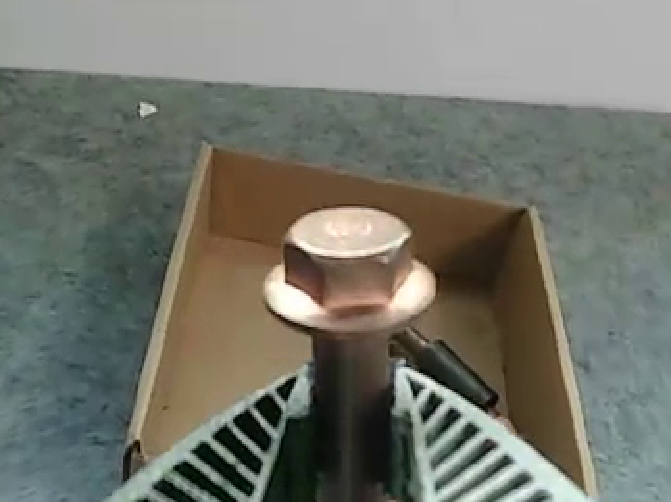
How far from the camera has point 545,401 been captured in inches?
13.00

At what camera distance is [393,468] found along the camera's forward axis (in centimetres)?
11.7

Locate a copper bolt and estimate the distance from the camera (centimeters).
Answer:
(348, 285), 10.2 centimeters

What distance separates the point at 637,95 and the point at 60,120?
353 millimetres

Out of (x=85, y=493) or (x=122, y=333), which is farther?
(x=122, y=333)

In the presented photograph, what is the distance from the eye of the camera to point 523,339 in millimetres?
360

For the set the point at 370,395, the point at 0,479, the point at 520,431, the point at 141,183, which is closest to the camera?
the point at 370,395

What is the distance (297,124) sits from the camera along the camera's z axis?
48.2 cm

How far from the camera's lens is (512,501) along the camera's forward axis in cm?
9.8

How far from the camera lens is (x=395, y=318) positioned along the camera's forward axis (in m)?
0.105

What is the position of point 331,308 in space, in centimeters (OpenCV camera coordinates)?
(0.0, 0.7, 10.3)

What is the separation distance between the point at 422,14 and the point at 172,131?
0.154m

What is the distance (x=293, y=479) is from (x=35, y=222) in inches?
11.76

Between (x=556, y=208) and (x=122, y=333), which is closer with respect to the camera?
(x=122, y=333)

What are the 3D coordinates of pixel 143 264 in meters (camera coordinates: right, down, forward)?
(-0.084, 0.006, 0.381)

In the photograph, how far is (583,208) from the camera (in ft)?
1.579

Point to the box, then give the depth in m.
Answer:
(175,308), 0.313 m

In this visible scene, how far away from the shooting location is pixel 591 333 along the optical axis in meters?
0.409

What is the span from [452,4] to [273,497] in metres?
0.418
